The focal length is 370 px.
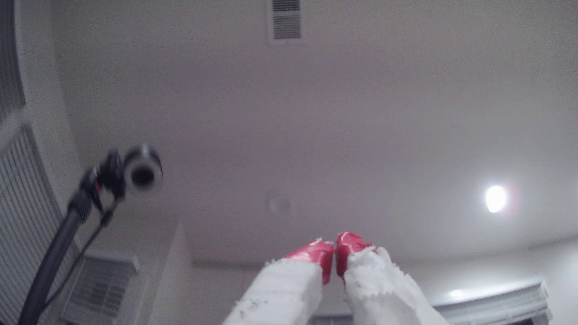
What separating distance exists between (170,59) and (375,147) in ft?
3.67

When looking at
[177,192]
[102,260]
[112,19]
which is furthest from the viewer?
[177,192]

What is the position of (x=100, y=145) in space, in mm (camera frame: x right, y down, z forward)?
(-1202, -148, 1888)

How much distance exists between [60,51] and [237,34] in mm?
1096

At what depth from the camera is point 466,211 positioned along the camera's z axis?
6.775ft

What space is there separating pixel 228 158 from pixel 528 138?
5.612ft

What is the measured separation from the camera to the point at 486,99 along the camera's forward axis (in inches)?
66.02

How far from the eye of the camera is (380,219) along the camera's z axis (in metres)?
2.10

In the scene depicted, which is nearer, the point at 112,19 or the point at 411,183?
the point at 112,19

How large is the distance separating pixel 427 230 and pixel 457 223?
0.20 metres

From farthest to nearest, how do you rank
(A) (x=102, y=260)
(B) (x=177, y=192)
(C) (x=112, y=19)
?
(B) (x=177, y=192), (A) (x=102, y=260), (C) (x=112, y=19)

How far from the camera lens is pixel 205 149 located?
1.89 metres

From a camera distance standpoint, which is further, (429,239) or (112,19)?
(429,239)

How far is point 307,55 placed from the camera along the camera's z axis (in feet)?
5.30

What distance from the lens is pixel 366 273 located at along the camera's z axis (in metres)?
0.09

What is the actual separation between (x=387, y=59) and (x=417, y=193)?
2.609 ft

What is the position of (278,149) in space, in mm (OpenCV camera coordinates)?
(-127, -106, 1880)

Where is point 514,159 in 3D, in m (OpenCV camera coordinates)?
(1.238, -0.063, 1.858)

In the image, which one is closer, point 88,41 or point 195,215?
point 88,41

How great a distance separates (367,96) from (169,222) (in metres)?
1.39

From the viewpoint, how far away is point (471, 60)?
5.159 feet

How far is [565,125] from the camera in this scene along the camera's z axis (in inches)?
67.60

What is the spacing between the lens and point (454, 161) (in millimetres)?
1881
